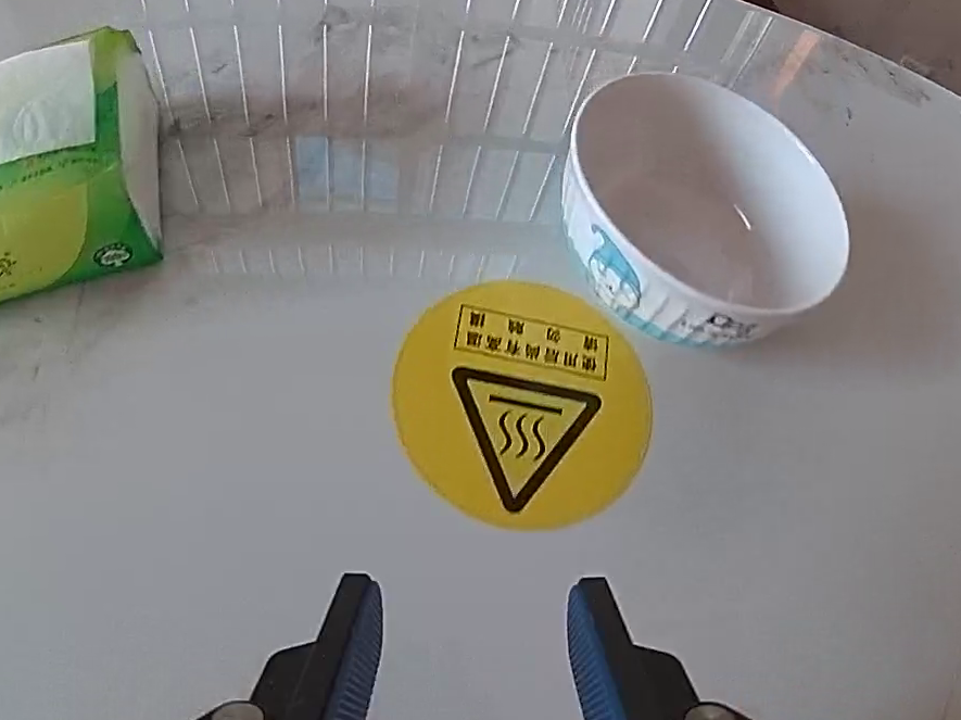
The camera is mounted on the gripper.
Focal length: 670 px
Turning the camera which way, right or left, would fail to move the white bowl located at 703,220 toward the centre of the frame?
left
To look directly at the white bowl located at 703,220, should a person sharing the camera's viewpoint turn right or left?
right
